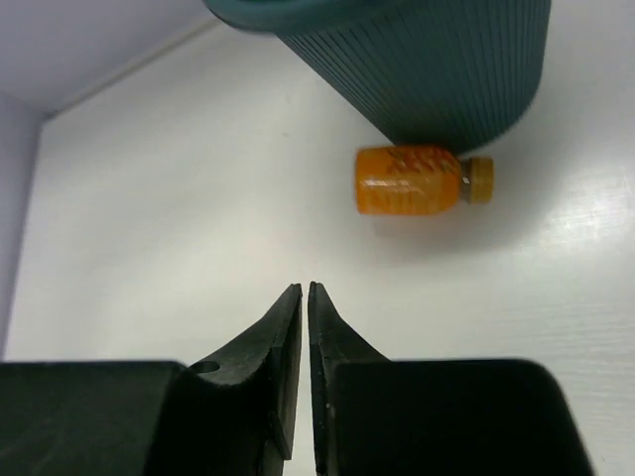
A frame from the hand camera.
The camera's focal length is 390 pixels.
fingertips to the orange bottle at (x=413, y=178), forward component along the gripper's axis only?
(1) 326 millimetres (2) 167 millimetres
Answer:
(2) 167 millimetres
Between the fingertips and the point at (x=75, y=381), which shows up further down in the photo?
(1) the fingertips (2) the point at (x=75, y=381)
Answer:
(2) the point at (x=75, y=381)
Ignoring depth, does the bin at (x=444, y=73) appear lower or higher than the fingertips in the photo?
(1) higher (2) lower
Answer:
(1) higher
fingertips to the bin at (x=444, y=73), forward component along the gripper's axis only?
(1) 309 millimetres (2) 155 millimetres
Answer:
(2) 155 millimetres
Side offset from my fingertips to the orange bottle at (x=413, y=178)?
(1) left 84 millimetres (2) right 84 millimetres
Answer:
(2) right 84 millimetres
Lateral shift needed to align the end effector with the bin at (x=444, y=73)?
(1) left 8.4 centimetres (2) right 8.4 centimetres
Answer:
(2) right 8.4 centimetres
